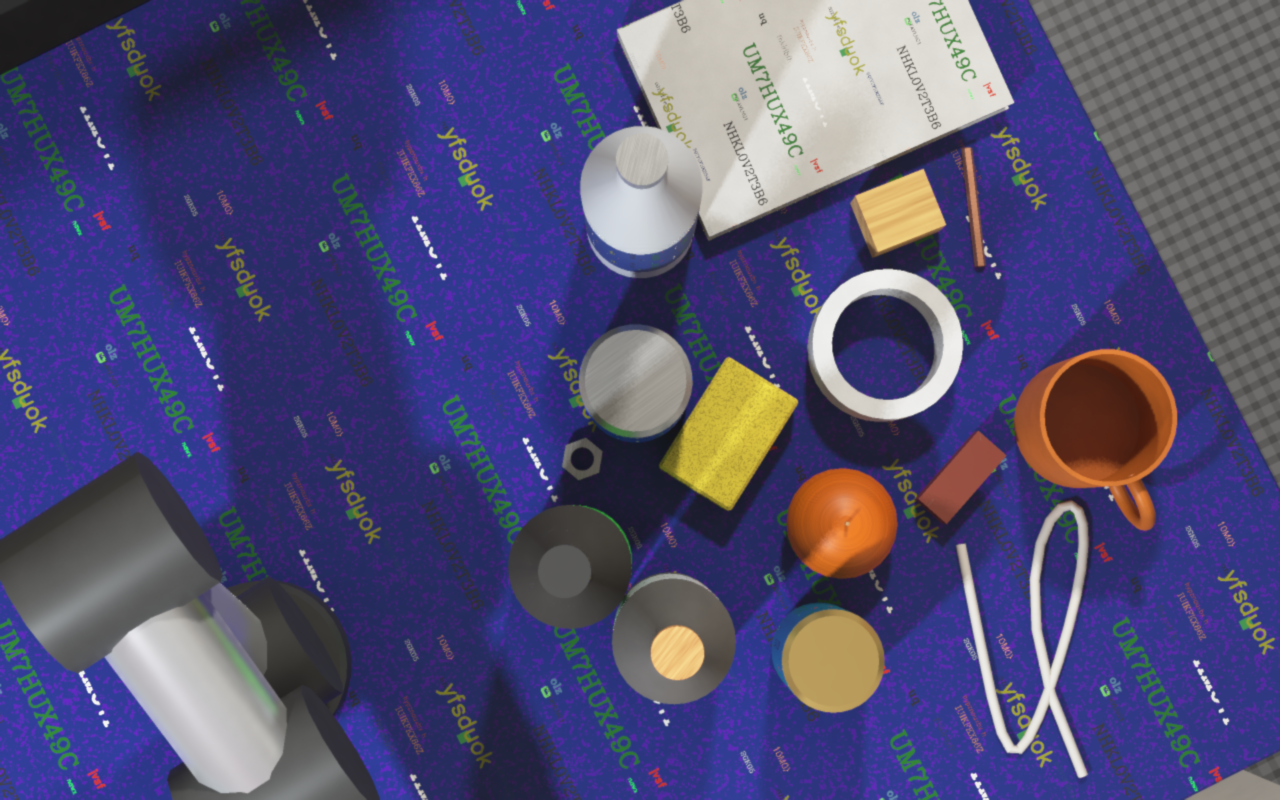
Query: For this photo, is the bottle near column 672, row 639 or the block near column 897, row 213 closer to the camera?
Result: Looks like the bottle.
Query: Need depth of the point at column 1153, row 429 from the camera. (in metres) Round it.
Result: 1.6 m, roughly.
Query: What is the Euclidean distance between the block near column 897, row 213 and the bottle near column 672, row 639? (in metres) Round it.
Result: Just about 0.4 m.
